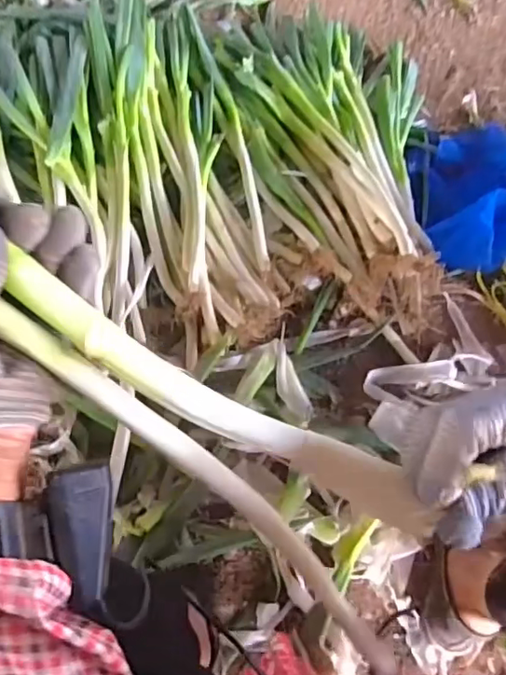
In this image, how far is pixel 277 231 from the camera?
3.146ft

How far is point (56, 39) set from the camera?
1.033 meters

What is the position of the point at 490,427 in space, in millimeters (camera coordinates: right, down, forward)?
(117, 44, 276)

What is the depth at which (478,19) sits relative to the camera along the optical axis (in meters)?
1.338

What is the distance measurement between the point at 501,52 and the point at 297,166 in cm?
62.9

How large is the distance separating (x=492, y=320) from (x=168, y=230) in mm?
568

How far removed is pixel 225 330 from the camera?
33.34 inches

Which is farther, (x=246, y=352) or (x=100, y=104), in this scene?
(x=100, y=104)

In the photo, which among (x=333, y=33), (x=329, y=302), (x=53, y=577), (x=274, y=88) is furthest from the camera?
(x=333, y=33)

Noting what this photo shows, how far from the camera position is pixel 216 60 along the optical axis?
3.558 feet

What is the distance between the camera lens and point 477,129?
1.152 meters

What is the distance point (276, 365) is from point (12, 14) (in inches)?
35.90

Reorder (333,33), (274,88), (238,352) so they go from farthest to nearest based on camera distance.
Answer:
(333,33) → (274,88) → (238,352)

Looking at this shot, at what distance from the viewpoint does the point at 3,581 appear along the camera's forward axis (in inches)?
8.86

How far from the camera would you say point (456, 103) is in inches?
47.07

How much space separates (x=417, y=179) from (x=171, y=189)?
464 millimetres

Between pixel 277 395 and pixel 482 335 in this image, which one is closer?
pixel 277 395

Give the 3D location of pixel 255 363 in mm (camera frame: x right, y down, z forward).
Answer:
(4, 39, 837)

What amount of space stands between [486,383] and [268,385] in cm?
36.9

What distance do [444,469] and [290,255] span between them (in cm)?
68.5

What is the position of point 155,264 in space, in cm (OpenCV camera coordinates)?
(-15.6, -11.6, 90.0)

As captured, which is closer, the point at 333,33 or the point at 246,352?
the point at 246,352

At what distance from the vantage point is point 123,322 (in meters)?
0.855
